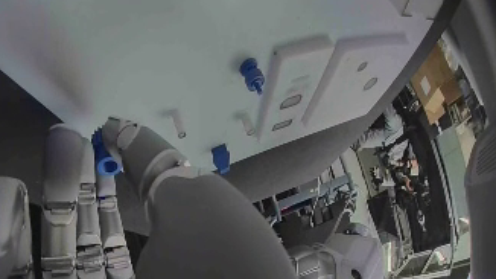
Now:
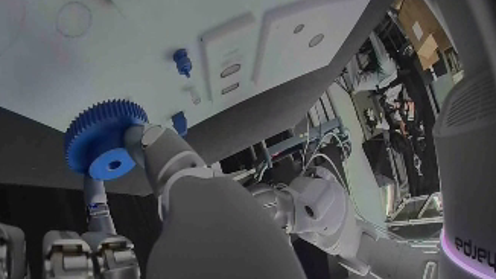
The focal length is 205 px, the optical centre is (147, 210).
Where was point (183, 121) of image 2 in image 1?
[225, 155]
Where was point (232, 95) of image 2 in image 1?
[280, 133]
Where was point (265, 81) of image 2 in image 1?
[314, 122]
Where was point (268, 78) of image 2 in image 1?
[318, 119]
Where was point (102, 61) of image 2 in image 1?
[160, 43]
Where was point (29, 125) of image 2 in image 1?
[41, 118]
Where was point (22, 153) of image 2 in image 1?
[26, 156]
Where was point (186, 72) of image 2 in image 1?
[258, 88]
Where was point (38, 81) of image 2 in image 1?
[66, 46]
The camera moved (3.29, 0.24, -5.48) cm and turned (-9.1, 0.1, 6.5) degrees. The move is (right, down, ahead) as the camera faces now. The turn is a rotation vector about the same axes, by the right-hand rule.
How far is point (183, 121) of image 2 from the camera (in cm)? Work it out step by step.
Match in image 1: (225, 155)
Lens distortion: too large to triangulate
Depth ~ 26.3 cm
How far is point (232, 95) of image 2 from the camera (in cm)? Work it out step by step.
Match in image 1: (280, 133)
Lens distortion: too large to triangulate
Depth ~ 25.7 cm
